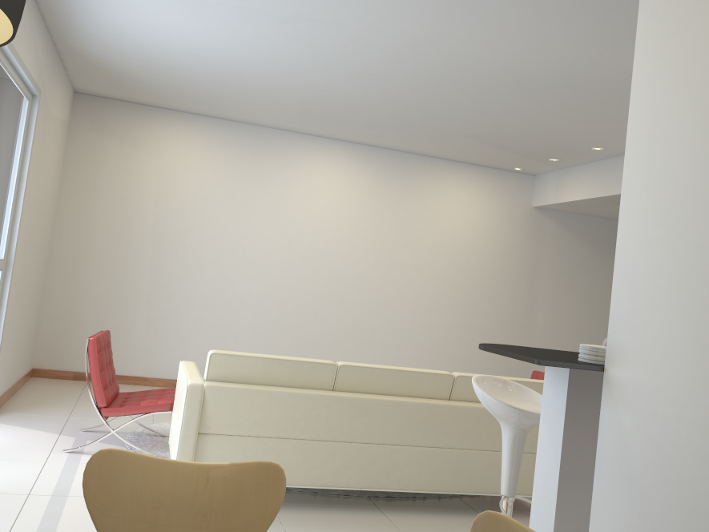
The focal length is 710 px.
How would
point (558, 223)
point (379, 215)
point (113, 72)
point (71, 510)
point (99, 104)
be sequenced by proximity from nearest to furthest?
point (71, 510) → point (113, 72) → point (99, 104) → point (379, 215) → point (558, 223)

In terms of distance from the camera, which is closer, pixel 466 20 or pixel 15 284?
pixel 466 20

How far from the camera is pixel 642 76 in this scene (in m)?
2.59

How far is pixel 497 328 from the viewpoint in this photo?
9.37m

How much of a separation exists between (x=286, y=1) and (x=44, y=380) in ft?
17.0

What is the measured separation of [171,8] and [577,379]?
147 inches

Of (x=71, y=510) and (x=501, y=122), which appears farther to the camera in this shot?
(x=501, y=122)

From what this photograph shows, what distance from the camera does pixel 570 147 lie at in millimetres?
7706

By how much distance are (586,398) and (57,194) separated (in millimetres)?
6441

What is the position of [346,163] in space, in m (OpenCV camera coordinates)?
(-0.10, -1.27, 8.78)

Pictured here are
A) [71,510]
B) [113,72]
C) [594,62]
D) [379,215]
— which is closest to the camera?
[71,510]

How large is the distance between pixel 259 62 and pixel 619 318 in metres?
4.29

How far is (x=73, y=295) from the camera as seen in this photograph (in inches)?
312

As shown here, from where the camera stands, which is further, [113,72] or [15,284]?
[113,72]

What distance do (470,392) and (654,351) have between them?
235 centimetres

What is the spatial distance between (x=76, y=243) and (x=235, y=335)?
6.76 ft

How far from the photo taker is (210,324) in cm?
834

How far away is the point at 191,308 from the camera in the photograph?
8.27 m

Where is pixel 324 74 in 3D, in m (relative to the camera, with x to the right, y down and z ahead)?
(-0.26, -1.67, 6.09)

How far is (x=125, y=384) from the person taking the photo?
8024 mm

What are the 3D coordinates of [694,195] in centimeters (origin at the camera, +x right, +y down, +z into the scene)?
(109, -23, 228)

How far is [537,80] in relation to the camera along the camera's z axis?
5570 millimetres

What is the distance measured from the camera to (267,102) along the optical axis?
732cm
